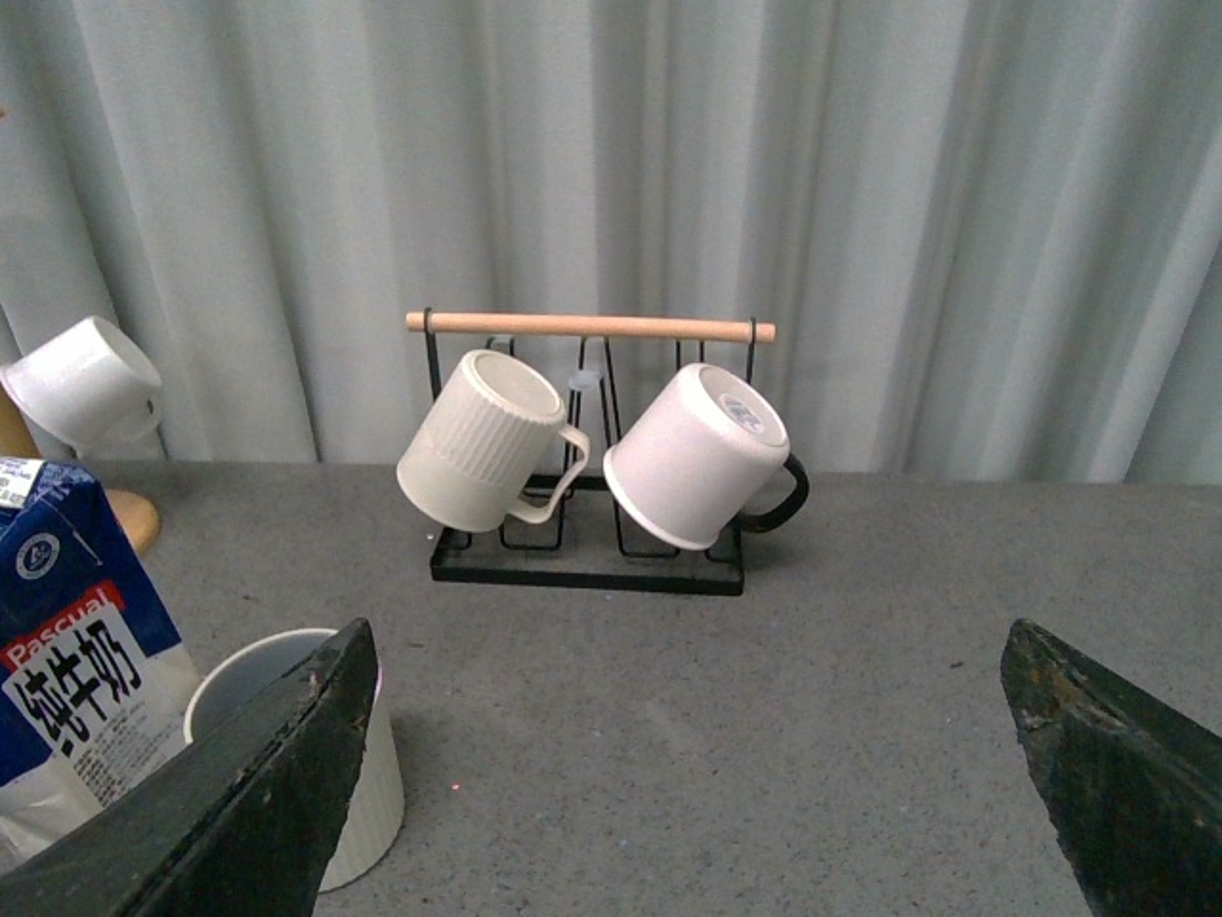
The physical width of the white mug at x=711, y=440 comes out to 11.2 cm.
